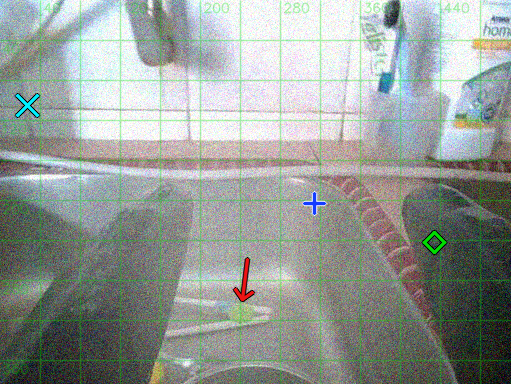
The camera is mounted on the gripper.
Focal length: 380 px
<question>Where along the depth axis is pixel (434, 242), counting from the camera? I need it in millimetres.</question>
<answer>85mm</answer>
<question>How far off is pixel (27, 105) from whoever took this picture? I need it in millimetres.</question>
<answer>438mm</answer>
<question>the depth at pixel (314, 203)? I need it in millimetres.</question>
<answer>384mm</answer>
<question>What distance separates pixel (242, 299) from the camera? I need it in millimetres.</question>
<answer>416mm</answer>
